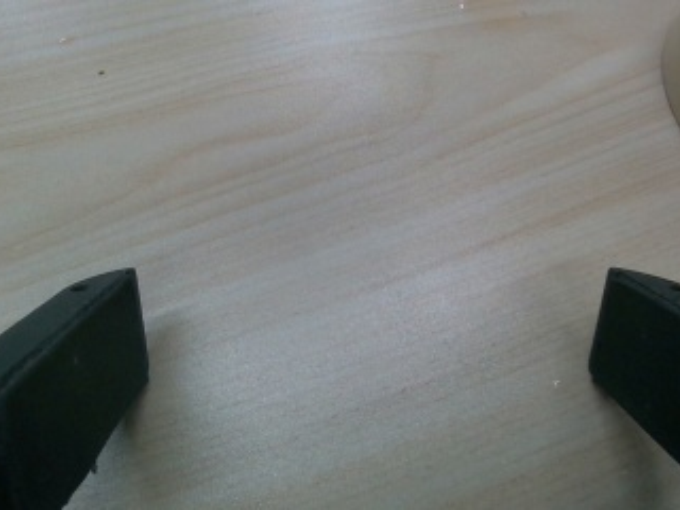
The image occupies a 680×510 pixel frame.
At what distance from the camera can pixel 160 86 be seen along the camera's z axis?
143 mm

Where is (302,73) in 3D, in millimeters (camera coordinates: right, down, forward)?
(-12, -58, 148)

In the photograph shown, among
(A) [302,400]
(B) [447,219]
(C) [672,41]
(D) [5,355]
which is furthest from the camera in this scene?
(C) [672,41]

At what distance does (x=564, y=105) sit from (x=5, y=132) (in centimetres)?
17.2

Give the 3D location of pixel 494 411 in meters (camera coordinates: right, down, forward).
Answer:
(0.036, 0.037, 0.109)

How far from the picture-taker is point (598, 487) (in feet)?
0.342

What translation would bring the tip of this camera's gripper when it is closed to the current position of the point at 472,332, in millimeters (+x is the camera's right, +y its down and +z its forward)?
(28, 12, 3)

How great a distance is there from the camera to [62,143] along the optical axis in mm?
132

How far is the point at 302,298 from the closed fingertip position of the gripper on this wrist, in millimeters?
15

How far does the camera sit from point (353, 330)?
0.115 meters

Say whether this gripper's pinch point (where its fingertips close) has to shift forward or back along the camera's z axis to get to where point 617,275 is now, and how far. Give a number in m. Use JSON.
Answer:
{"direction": "back", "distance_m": 0.027}

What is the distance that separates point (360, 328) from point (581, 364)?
0.180 ft

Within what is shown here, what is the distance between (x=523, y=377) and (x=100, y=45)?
0.162 metres

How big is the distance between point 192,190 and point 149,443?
6.6 cm

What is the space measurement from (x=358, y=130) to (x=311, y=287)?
0.052 metres

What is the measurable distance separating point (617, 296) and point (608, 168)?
0.227 feet

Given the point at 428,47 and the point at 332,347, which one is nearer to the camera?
the point at 332,347

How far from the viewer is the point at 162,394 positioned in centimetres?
10.6

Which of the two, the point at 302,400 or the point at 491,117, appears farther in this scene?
the point at 491,117

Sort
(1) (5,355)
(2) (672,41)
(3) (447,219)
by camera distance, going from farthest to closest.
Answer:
(2) (672,41) > (3) (447,219) > (1) (5,355)

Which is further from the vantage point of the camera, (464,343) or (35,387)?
(464,343)

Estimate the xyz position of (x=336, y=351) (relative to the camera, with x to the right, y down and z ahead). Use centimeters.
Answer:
(-0.1, 2.4, 11.3)

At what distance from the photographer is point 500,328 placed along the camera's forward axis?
0.385ft

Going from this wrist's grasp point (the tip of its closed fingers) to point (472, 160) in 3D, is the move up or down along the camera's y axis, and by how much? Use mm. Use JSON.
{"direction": "up", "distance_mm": 35}

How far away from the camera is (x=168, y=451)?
0.101m

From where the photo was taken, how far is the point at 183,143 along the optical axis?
13.4 cm

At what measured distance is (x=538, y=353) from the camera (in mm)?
116
